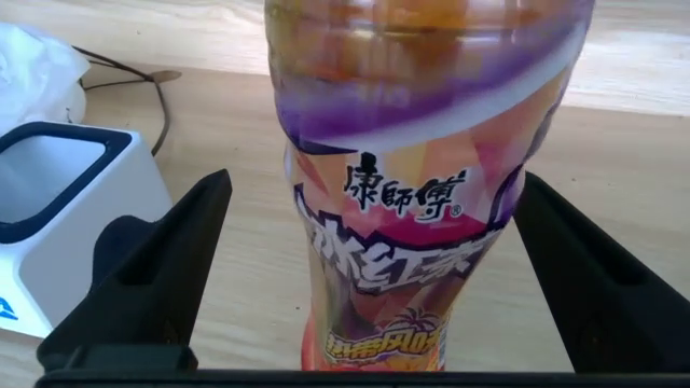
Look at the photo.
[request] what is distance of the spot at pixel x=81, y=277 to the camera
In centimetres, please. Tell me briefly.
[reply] Approximately 19.9 centimeters.
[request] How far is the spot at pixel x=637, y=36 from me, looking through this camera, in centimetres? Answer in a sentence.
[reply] The depth is 37.1 centimeters.
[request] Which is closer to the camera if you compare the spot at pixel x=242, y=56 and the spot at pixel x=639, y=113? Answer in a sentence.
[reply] The spot at pixel x=639, y=113 is nearer.
